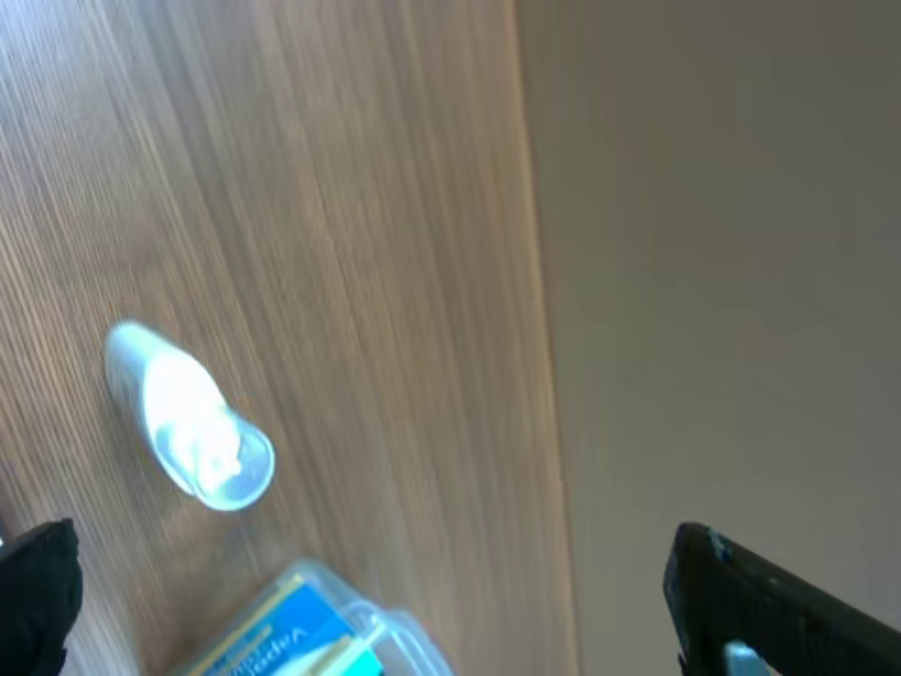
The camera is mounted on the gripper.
The left/right gap between the gripper fingers and the small Calamol bottle measures 6 centimeters to the left.
For the TCP to aim directly at the container at (314, 629), the required in-plane correction is 3 centimeters to the left and 22 centimeters down.
Along where the gripper points, the separation between its tips and the small Calamol bottle is 10 centimeters.
Along the tool axis, the container at (314, 629) sits beyond the tool tip by 16 centimeters.
